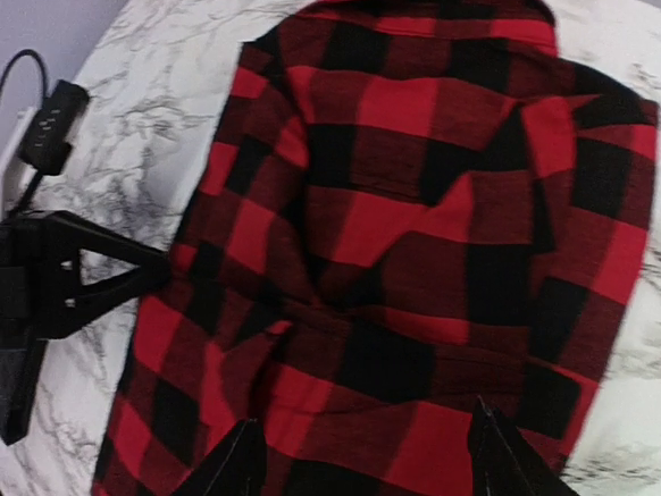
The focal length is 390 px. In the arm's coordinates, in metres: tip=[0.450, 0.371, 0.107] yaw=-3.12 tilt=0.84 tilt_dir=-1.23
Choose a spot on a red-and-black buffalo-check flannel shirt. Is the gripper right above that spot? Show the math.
Red-and-black buffalo-check flannel shirt: at (412, 237)
Where the gripper would land: (410, 413)
Error right in the image ≈ 0.004 m
Error up in the image ≈ 0.079 m
Image right, in the arm's axes = (cos(yaw), sin(yaw)) = (cos(-3.12), sin(-3.12)) = (-1.000, -0.022)
Image up, in the arm's axes = (-sin(yaw), cos(yaw)) = (0.022, -1.000)
Move = error right × image right + error up × image up = 0.004 × (-1.000, -0.022) + 0.079 × (0.022, -1.000) = (-0.002, -0.079) m
Target = tip + move = (0.450, 0.371) + (-0.002, -0.079) = (0.448, 0.292) m
Length of the move = √((-0.002)² + (-0.079)²) = 0.079 m
Lined up (within 0.02 m)? 0.079 ≥ 0.02, so no
